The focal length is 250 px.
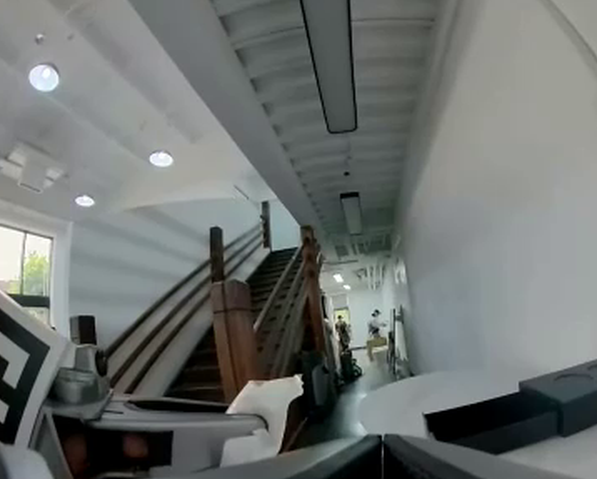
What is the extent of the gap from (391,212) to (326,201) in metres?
1.009

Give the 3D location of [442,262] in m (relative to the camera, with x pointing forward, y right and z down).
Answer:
(1.486, 0.939, 0.122)

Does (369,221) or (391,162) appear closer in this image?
(391,162)

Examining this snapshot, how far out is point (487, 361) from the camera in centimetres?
82.9

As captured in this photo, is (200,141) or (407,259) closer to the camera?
(407,259)

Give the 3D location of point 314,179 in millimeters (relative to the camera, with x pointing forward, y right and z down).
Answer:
(2864, 158, -657)

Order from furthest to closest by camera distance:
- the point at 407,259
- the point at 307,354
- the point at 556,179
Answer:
the point at 407,259 → the point at 307,354 → the point at 556,179

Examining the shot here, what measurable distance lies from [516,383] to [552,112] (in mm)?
765

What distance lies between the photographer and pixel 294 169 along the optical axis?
2.680 metres

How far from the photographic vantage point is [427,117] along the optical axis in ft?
5.111

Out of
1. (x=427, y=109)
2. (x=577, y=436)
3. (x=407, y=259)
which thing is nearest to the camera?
(x=577, y=436)

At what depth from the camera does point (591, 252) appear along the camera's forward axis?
327mm

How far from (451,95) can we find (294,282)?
1.933m

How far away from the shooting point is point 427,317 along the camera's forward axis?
6.463 feet

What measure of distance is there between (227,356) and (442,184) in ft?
5.080

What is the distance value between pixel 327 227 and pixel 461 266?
2947 mm

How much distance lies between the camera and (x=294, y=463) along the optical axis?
0.215 feet

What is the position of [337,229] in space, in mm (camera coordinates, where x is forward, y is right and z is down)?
(4111, 615, -170)

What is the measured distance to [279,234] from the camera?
17.437ft

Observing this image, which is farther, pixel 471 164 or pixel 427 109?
pixel 427 109

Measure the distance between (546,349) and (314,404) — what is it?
2.321m

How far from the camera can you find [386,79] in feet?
5.441

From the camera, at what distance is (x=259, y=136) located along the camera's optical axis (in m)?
2.012
